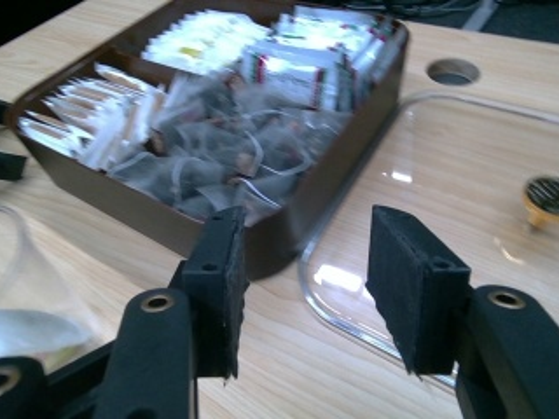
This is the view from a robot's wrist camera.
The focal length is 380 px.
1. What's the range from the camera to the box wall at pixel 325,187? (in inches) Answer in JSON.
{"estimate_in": 9.9}
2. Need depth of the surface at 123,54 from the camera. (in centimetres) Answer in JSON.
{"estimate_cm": 35.6}
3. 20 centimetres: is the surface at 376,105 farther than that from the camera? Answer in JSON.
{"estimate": true}
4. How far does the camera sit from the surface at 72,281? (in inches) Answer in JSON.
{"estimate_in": 10.3}
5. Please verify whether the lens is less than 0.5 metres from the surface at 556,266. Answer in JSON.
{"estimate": true}
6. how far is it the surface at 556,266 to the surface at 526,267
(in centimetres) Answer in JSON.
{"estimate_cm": 1.7}
